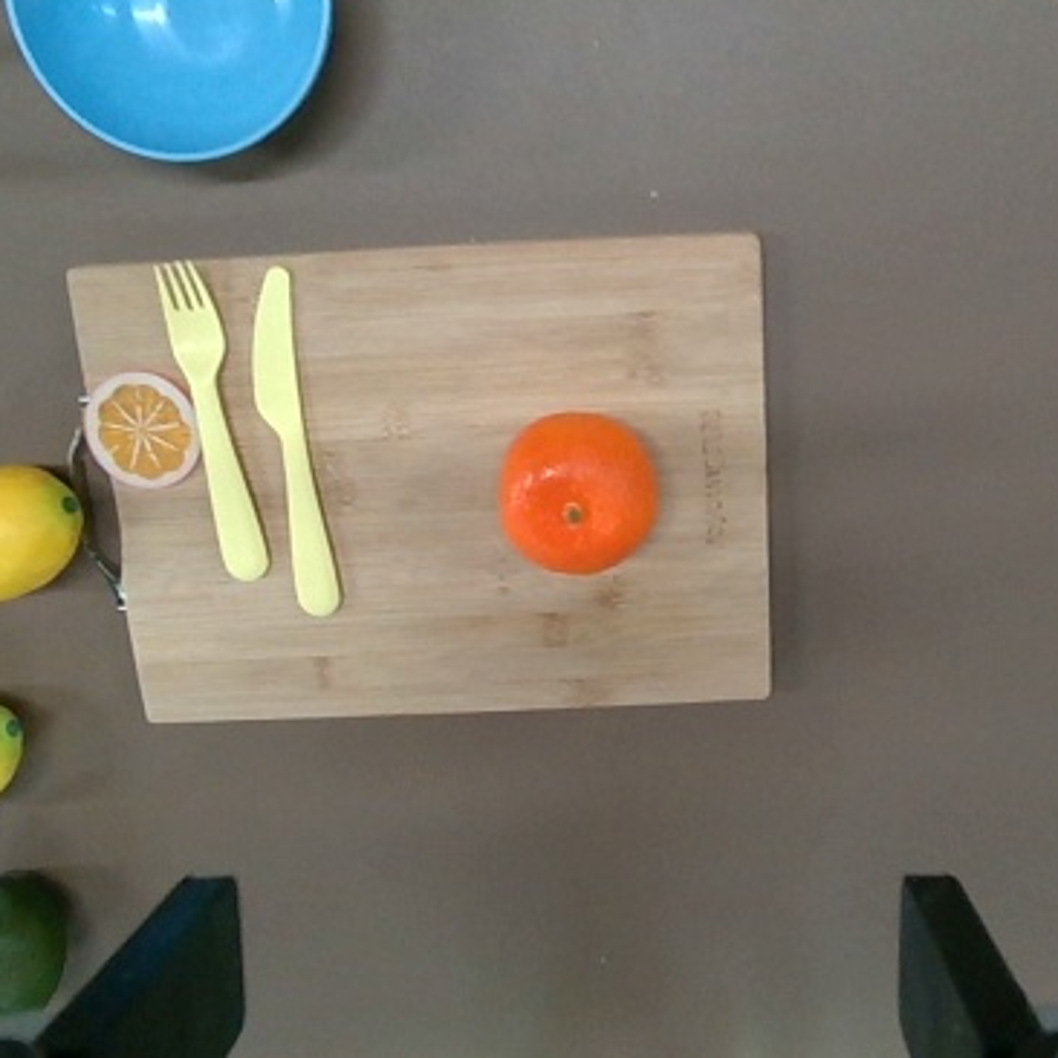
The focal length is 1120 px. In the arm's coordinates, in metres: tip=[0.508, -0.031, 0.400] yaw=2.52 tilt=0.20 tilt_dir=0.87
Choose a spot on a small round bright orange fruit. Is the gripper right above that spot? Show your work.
Small round bright orange fruit: at (582, 492)
Going straight down, the gripper lands at: (635, 378)
Offset right in the picture ≈ -0.022 m
Offset up in the picture ≈ -0.039 m
Picture right, in the arm's axes = (cos(yaw), sin(yaw)) = (cos(2.52), sin(2.52)) = (-0.813, 0.582)
Picture up, in the arm's axes = (-sin(yaw), cos(yaw)) = (-0.582, -0.813)
Move = offset right * picture right + offset up * picture up = -0.022 * (-0.813, 0.582) + (-0.039) * (-0.582, -0.813) = (0.041, 0.019) m
Goal = tip + move = (0.508, -0.031) + (0.041, 0.019) = (0.549, -0.012) m
Length of the move = sqrt(0.041^2 + 0.019^2) = 0.045 m
Lined up (within 0.02 m)? 0.045 >= 0.02, so no
